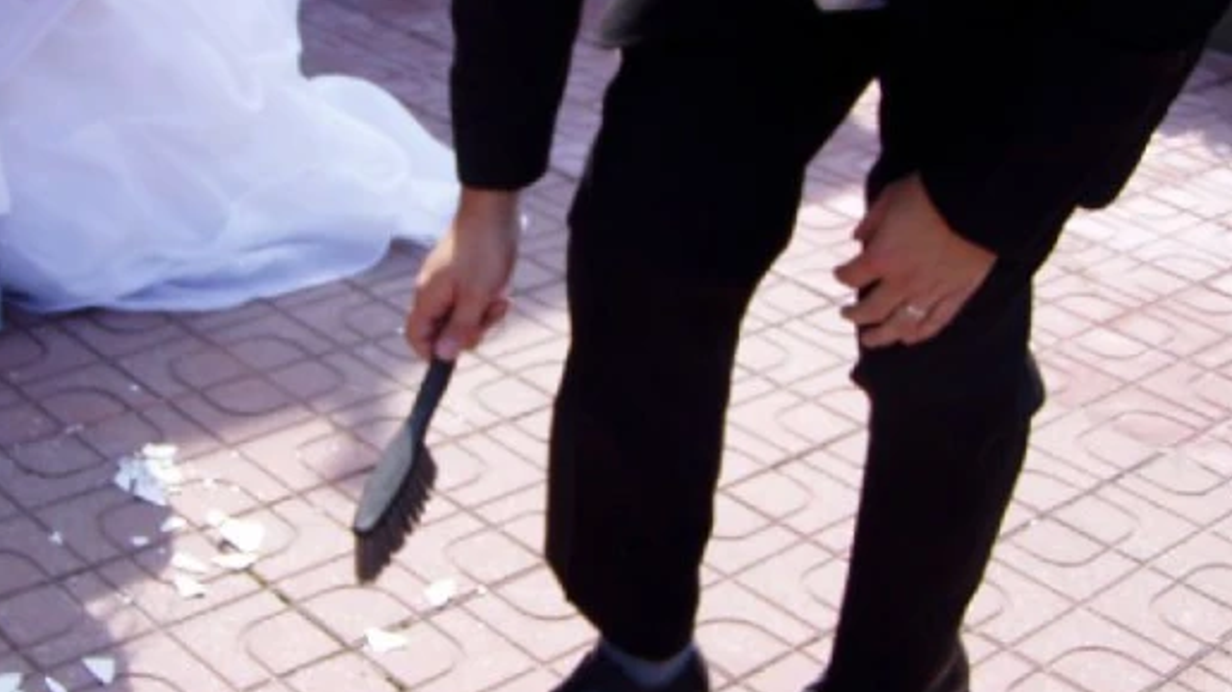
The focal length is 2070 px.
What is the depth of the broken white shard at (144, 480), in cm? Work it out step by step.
Opposite edges: (115, 473), (169, 500)
Real span ~ 9.7 cm
Apparent span = sqrt((169 - 115)**2 + (500 - 473)**2) = 60 px
Distance from the camera = focal length * real span / apparent span = 2070 * 9.7 / 60 = 334.6 cm
